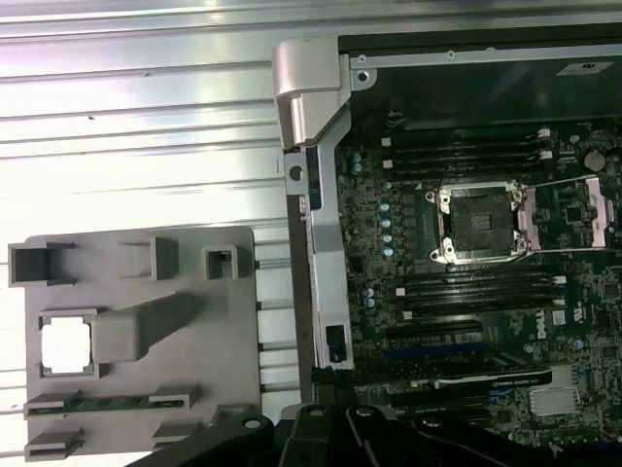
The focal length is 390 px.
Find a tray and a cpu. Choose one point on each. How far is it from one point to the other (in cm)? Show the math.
Tray: at (195, 282), depth ≈ 36.6 cm
Cpu: at (67, 345), depth ≈ 34.6 cm
Difference in the image plane ≈ 12.4 cm
Depth difference = 36.6 − 34.6 = 2.0 cm
Distance = √(difference in the image plane² + depth difference²) = √(12.4² + 2.0²) = 12.6 cm
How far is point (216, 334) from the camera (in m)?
0.365
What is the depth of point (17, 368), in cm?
36.4
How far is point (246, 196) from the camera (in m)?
0.376
